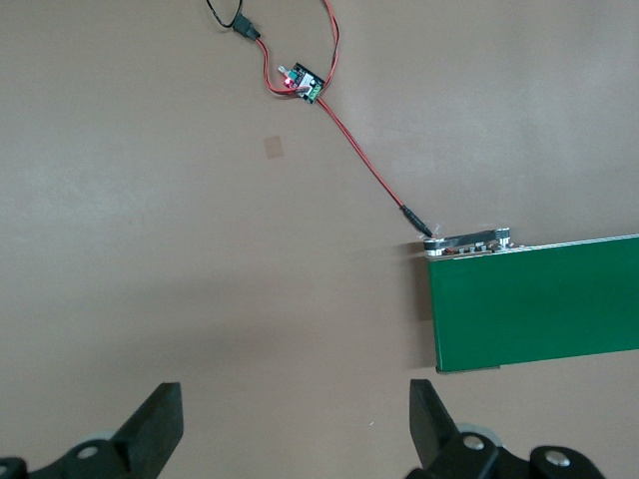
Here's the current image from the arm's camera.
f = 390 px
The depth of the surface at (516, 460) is 0.105 metres.
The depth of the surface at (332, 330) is 0.573 metres.
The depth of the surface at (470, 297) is 0.497 metres.
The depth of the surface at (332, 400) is 0.584 metres.
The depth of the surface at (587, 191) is 0.548 metres.
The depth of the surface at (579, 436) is 0.587 metres.
